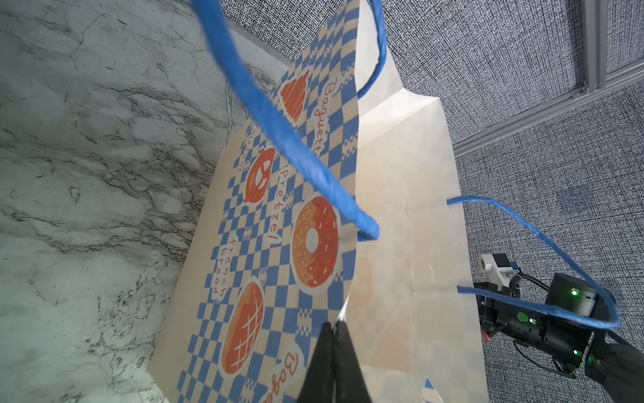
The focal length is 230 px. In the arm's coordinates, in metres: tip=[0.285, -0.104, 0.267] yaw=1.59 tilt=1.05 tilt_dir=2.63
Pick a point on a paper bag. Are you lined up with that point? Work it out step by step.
Paper bag: pixel (265, 283)
Going straight down, the gripper lands at: (189, 309)
Gap right in the image ≈ -0.010 m (as if seen from straight overhead; perspective puts the point's pixel right of the landing spot)
Gap up in the image ≈ 0.019 m
Image right, in the arm's axes = (cos(yaw), sin(yaw)) = (cos(1.59), sin(1.59)) = (-0.019, 1.000)
Image up, in the arm's axes = (-sin(yaw), cos(yaw)) = (-1.000, -0.019)
Move = gap right × image right + gap up × image up = -0.010 × (-0.019, 1.000) + 0.019 × (-1.000, -0.019) = (-0.019, -0.010) m
Goal = tip + move = (0.285, -0.104) + (-0.019, -0.010) = (0.266, -0.114) m
Distance to move = √((-0.019)² + (-0.010)²) = 0.021 m
Lined up (within 0.02 m)? 0.021 ≥ 0.02, so no
